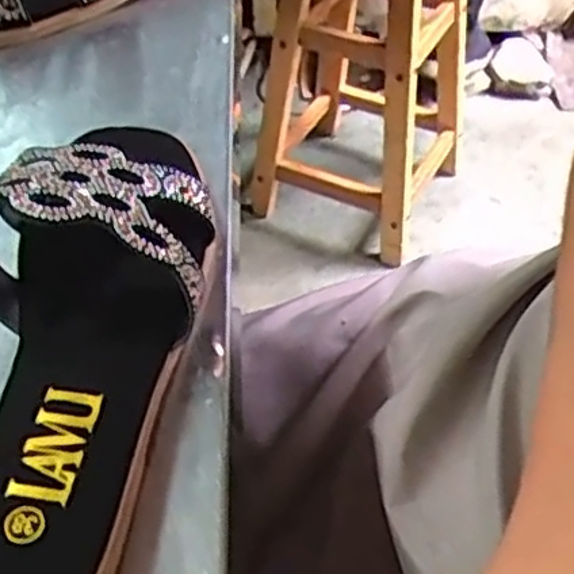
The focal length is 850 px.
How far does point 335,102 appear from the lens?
154.0cm

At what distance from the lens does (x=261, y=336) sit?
1.665 feet

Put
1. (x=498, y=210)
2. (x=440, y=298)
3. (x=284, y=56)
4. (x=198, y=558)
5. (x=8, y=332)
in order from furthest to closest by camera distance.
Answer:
1. (x=498, y=210)
2. (x=284, y=56)
3. (x=440, y=298)
4. (x=8, y=332)
5. (x=198, y=558)

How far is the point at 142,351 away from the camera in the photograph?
32.7cm

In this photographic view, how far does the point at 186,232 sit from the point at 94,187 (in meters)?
0.041

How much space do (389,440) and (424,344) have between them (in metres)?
0.058

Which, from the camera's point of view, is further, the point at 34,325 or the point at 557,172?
the point at 557,172

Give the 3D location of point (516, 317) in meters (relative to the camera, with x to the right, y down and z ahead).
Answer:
(0.115, 0.015, 0.436)

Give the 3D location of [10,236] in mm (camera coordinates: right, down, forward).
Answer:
(-123, -22, 374)

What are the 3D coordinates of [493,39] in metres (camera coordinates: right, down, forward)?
(0.416, -0.498, 1.716)

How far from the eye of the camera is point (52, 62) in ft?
1.563

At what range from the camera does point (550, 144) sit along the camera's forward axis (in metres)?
1.664

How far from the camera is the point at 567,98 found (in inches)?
67.54

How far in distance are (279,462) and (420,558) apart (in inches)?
4.74

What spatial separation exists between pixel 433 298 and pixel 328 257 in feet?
3.226

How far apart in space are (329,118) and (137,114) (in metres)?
1.161

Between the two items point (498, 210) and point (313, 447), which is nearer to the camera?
point (313, 447)

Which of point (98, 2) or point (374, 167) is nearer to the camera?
point (98, 2)

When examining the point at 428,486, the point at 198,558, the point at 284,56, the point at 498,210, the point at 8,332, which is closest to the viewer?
the point at 198,558

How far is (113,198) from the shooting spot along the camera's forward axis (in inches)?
13.03

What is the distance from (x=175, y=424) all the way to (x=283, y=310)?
0.710ft

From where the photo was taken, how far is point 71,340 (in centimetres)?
33.3

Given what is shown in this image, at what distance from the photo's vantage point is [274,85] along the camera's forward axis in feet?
4.191
